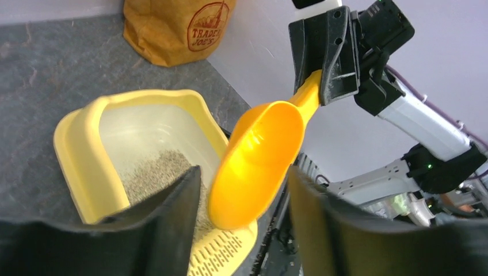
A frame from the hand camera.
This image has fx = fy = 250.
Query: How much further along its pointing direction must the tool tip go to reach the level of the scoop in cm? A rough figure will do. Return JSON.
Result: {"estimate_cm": 5}
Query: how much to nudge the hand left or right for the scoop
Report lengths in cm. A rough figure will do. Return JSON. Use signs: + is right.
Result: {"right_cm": 2}
